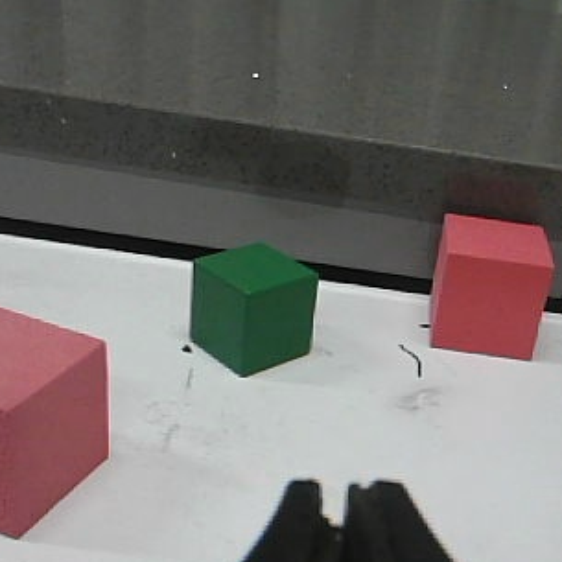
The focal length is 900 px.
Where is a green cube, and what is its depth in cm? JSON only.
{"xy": [253, 308], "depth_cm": 44.5}
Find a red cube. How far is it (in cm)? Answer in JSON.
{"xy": [492, 284], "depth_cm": 49.2}
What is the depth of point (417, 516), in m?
0.110
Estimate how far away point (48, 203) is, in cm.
57.2
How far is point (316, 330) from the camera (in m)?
0.513
